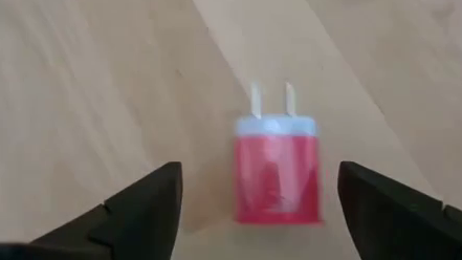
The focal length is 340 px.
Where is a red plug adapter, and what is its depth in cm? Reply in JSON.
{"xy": [277, 176], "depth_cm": 10.7}
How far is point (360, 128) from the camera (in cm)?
14.0
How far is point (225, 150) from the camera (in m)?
0.138
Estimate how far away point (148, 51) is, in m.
0.152
